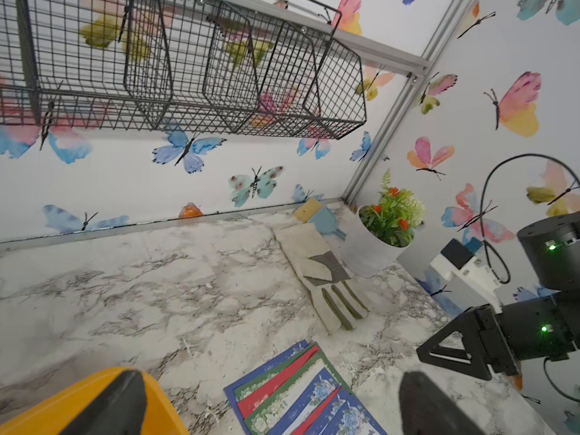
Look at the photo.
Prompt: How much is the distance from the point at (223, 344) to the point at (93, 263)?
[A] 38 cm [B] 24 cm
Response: [B] 24 cm

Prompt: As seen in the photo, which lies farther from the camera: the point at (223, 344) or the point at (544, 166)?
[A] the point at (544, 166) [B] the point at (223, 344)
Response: [A] the point at (544, 166)

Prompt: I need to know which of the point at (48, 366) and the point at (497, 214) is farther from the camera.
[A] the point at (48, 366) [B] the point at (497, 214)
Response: [B] the point at (497, 214)

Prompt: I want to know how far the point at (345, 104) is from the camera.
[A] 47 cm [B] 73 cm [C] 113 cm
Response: [B] 73 cm

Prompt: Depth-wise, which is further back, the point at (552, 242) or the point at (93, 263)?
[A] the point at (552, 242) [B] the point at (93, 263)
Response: [B] the point at (93, 263)

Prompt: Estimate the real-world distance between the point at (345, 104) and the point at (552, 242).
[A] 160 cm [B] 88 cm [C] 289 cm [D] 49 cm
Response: [D] 49 cm

